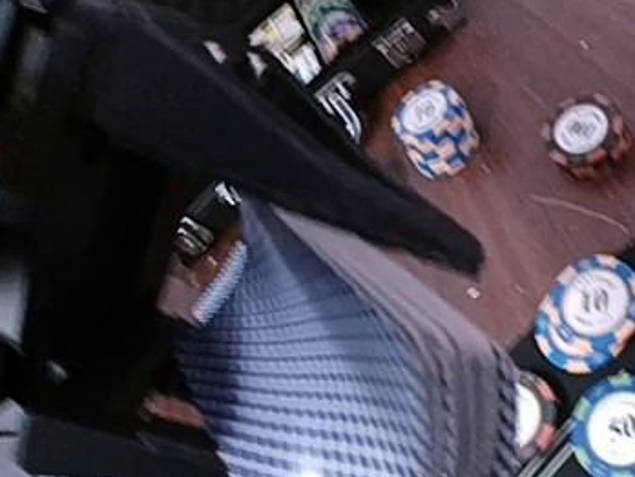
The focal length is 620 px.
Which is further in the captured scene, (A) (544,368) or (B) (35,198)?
(A) (544,368)

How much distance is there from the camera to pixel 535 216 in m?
0.28

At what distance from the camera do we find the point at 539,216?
0.28 metres

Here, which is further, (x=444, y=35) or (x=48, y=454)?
(x=444, y=35)

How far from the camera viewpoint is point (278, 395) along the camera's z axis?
10.9 centimetres

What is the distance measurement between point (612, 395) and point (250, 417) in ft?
0.49

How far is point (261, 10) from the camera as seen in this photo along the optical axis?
1.827 ft

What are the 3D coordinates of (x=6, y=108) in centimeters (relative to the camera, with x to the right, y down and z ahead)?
(-5.9, -2.6, 10.7)

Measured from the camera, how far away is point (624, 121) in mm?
265

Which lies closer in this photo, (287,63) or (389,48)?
(389,48)

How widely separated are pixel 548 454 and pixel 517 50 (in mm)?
233

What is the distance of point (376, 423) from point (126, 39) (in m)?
0.07

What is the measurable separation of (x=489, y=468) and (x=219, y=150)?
6.6 cm

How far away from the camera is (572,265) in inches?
9.88

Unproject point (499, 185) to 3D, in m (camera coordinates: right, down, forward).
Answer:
(0.091, -0.028, 0.302)

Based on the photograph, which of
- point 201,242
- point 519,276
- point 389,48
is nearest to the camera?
point 519,276

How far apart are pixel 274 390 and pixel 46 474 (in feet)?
0.19

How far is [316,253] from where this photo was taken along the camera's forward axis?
3.80 inches

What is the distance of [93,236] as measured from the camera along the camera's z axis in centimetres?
12.6

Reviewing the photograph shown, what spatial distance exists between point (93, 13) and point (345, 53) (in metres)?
0.32

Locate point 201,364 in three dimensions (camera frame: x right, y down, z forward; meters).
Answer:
(-0.027, 0.029, 0.141)

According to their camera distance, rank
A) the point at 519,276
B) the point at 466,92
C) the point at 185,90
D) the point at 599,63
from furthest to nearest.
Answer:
the point at 466,92, the point at 599,63, the point at 519,276, the point at 185,90

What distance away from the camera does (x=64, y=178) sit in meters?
0.11
